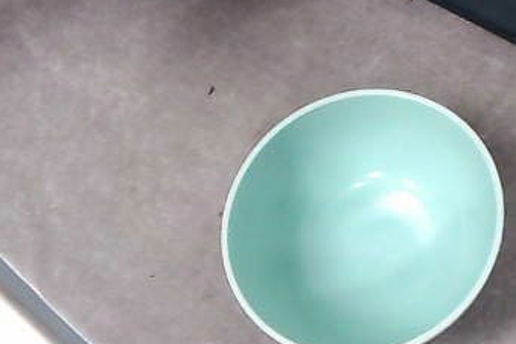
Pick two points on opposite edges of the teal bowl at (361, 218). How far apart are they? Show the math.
True size ~ 11.9 cm
Opposite edges: (222, 225), (503, 225)
Apparent size = 503 - 222 = 281 px
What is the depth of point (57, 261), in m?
0.394
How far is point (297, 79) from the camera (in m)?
0.379
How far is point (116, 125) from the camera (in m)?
0.408
